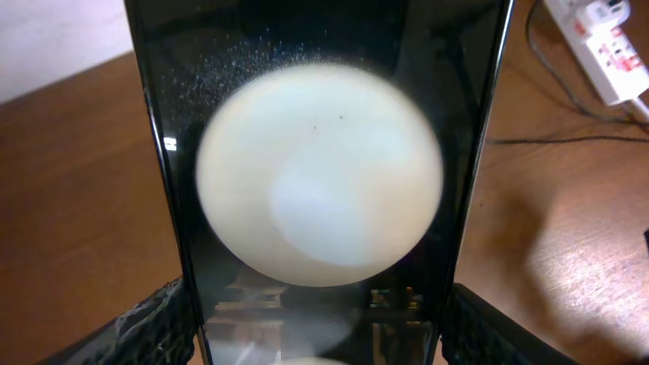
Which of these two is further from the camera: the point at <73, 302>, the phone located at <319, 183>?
the point at <73, 302>
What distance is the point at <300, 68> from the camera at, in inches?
Estimated at 2.6 inches.
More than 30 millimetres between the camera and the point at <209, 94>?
Yes
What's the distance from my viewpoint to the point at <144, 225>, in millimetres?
I'd estimate 481 millimetres.
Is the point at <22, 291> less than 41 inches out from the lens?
Yes
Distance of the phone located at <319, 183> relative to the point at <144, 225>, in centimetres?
~48.8 centimetres
